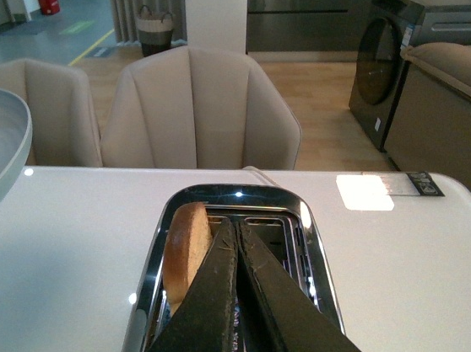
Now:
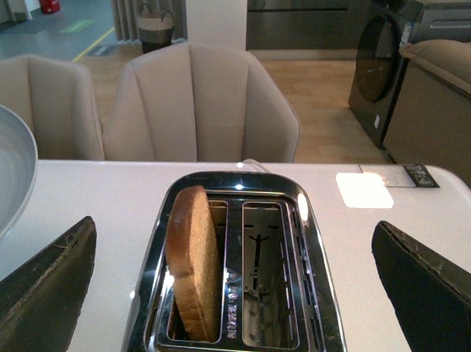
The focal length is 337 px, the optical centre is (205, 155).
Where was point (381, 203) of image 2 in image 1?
[384, 213]
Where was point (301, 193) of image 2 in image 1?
[304, 207]
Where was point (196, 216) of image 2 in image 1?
[195, 236]
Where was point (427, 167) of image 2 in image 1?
[431, 174]
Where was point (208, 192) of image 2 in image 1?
[208, 207]
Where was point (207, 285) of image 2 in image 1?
hidden
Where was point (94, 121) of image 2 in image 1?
[91, 127]
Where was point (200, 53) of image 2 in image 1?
[200, 57]
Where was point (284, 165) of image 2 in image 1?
[285, 173]
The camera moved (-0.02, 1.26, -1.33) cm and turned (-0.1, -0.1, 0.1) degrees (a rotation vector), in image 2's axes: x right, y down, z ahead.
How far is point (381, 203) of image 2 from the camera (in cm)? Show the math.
Match in image 1: (384, 213)
Lens distortion: small
With the camera's turn undone = (384, 213) rotated by (0.1, 0.1, -0.1) degrees = (385, 212)
Disparity in y = 212 - 203 = 9 px, too small to triangulate
Depth ≈ 62.2 cm
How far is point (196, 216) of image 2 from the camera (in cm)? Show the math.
Match in image 1: (195, 236)
Lens distortion: small
With the camera's turn undone = (195, 236) rotated by (0.1, 0.1, -0.1) degrees = (196, 235)
Disparity in y = 235 - 216 = 19 px
Pixels from centre = 235 - 155 = 80 px
Depth = (focal length × move down - pixels from centre × move ahead) / disparity = (337 × 1.26 - 80 × (-1.33)) / 19 = (424.62 - (-106.4)) / 19 = 531.02 / 19 = 27.9 cm
